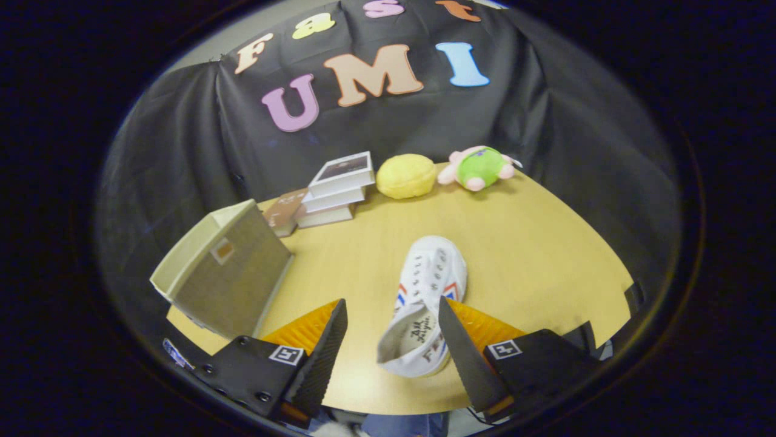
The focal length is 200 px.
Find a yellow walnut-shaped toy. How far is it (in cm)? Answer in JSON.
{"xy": [405, 178], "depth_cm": 50.5}
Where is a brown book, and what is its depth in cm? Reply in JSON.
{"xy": [279, 214], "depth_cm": 57.9}
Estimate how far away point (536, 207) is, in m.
0.40
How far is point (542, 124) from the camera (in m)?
0.63
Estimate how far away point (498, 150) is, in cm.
79.9
